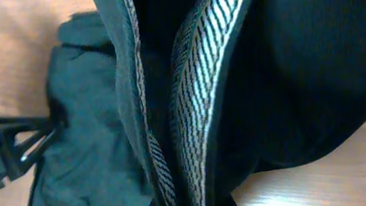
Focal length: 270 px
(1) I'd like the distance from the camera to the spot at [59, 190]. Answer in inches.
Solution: about 15.3 inches
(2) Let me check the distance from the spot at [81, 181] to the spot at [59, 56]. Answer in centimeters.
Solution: about 18.2 centimeters
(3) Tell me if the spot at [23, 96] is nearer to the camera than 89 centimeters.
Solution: yes
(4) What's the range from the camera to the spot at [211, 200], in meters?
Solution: about 0.078 meters
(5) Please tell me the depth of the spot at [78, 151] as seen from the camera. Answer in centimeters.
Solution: about 38.6 centimeters
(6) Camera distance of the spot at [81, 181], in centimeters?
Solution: about 37.8 centimeters
